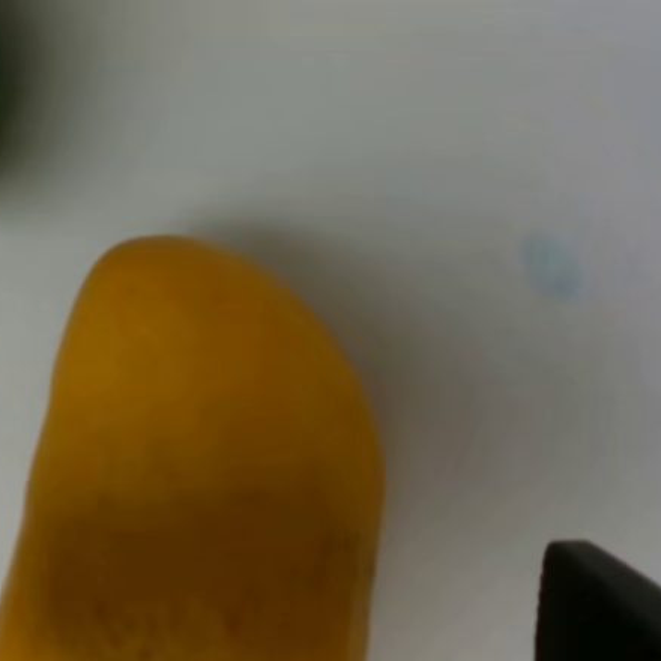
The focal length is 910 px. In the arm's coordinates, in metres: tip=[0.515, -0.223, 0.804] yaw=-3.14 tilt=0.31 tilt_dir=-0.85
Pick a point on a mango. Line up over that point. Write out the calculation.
Mango: pixel (194, 498)
Going straight down, the gripper lands at: (231, 552)
Offset right in the image ≈ -0.006 m
Offset up in the image ≈ 0.007 m
Image right, in the arm's axes = (cos(yaw), sin(yaw)) = (cos(-3.14), sin(-3.14)) = (-1.000, -0.002)
Image up, in the arm's axes = (-sin(yaw), cos(yaw)) = (0.002, -1.000)
Move = offset right · image right + offset up · image up = -0.006 · (-1.000, -0.002) + 0.007 · (0.002, -1.000) = (0.006, -0.007) m
Goal = tip + move = (0.515, -0.223) + (0.006, -0.007) = (0.521, -0.230) m
Length of the move = √(0.006² + (-0.007)²) = 0.009 m
Lined up before moving (within 0.02 m)? 0.009 < 0.02, so yes
